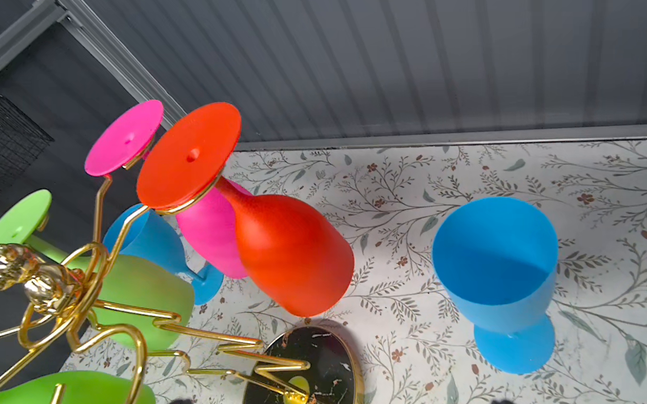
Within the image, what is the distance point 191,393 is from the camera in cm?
50.6

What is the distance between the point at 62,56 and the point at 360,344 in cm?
75.6

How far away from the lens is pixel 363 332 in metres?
0.43

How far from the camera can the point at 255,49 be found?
0.62 metres

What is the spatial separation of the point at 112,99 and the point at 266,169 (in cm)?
37.1

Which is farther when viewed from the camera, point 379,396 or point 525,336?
point 379,396

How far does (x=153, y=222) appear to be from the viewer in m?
0.51

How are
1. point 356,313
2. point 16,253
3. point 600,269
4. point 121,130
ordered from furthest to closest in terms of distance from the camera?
point 356,313 > point 600,269 > point 121,130 > point 16,253

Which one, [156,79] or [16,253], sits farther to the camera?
[156,79]

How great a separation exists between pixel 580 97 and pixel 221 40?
0.56m

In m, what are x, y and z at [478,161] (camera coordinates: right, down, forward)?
(0.220, -0.054, 0.495)

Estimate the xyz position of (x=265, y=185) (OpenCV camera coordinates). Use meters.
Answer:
(-0.113, -0.029, 0.708)

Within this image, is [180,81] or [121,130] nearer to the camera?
[121,130]

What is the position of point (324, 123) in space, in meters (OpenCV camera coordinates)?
(0.003, -0.143, 0.706)

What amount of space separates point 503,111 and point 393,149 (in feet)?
0.56

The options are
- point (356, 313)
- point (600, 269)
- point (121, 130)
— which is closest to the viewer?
point (121, 130)

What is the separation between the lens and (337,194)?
1.948 feet

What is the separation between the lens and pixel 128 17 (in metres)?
0.70

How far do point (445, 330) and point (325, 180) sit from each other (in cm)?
32.6

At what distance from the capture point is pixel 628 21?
358 mm

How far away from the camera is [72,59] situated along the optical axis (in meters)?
0.74

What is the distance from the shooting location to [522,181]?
0.44m

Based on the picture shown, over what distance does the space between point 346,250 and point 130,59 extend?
2.384 ft
